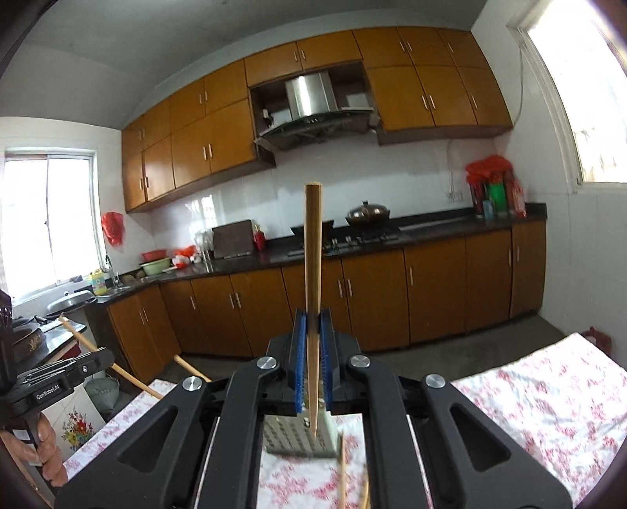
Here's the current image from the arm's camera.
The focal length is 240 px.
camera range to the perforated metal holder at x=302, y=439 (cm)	28
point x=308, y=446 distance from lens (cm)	29
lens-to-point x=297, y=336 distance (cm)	9
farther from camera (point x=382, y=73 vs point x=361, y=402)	point x=382, y=73
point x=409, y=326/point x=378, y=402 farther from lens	point x=409, y=326
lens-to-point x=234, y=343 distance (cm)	165
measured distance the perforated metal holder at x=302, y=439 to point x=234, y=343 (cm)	153
